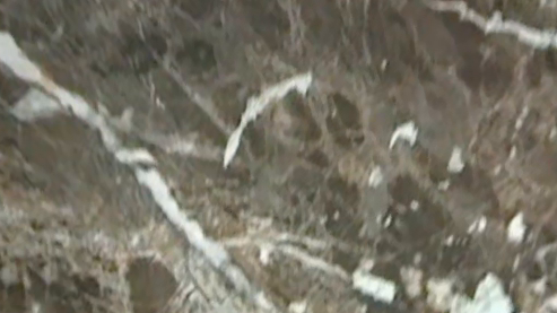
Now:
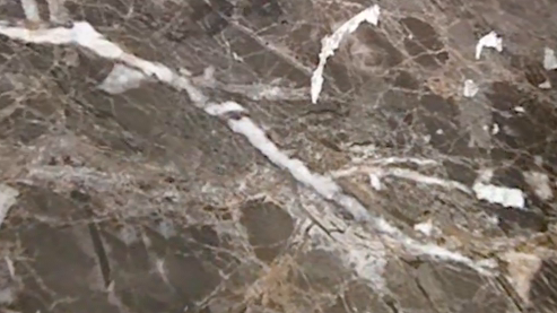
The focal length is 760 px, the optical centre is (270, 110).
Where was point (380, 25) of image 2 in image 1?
[308, 96]
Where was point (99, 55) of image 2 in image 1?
[16, 75]
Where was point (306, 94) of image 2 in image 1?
[220, 155]
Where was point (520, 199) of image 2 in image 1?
[391, 293]
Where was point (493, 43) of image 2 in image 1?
[408, 134]
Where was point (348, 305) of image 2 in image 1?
out of view
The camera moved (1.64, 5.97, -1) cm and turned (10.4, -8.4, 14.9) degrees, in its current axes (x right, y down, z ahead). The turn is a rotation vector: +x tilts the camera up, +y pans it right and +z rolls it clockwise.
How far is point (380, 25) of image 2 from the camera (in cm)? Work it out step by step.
In image 1: (308, 96)
Lens distortion: small
With the camera's turn undone = (308, 96) rotated by (-10.4, 8.4, -14.9) degrees = (435, 210)
Parallax in y = 210 - 25 = 185 px
Pixels from centre = 210 - 110 = 100 px
Depth = (focal length · move down - pixels from centre · move ahead) / parallax = (760 · 5.97 - 100 · (-1)) / 185 = (4537.2 - (-100)) / 185 = 4637.2 / 185 = 25.1 cm
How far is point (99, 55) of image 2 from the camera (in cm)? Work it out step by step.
In image 1: (16, 75)
Lens distortion: small
With the camera's turn undone = (16, 75) rotated by (-10.4, 8.4, -14.9) degrees = (148, 262)
Parallax in y = 262 - 55 = 207 px
Pixels from centre = 262 - 110 = 152 px
Depth = (focal length · move down - pixels from centre · move ahead) / parallax = (760 · 5.97 - 152 · (-1)) / 207 = (4537.2 - (-152)) / 207 = 4689.2 / 207 = 22.7 cm
